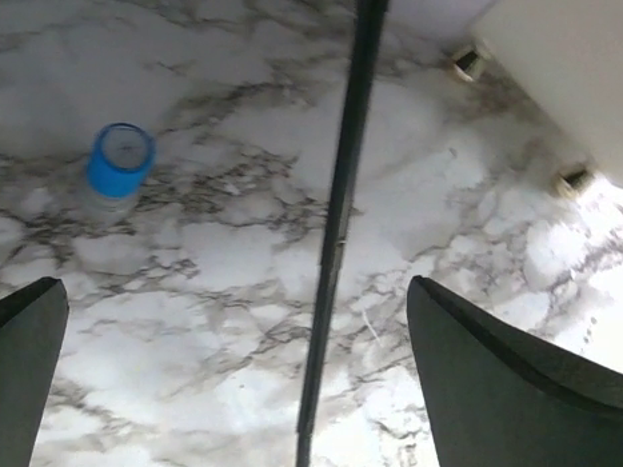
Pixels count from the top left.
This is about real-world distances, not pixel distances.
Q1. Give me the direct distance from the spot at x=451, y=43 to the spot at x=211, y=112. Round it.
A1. 9 inches

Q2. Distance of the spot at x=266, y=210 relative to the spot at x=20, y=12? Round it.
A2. 7 inches

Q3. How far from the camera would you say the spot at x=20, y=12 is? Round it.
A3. 13 inches

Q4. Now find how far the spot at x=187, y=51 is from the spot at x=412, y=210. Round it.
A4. 7 inches

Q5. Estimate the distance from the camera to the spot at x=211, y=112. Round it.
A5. 14 inches

